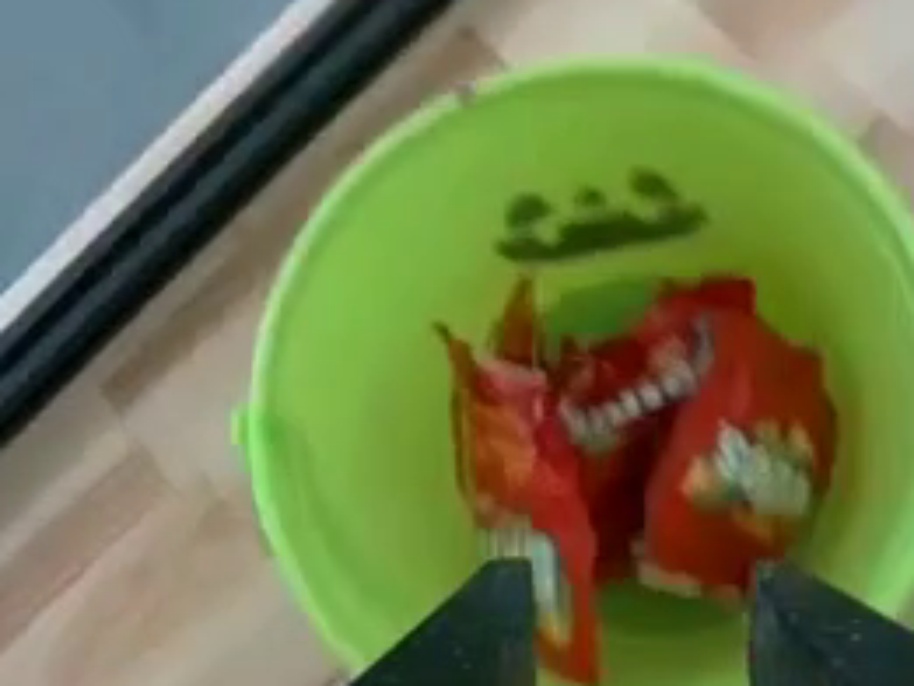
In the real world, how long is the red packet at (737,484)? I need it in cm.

about 6.6 cm

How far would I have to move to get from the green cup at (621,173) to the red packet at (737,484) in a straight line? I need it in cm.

about 8.3 cm

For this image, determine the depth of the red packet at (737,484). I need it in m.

about 0.272 m

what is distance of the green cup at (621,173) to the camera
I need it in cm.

about 28.5 cm

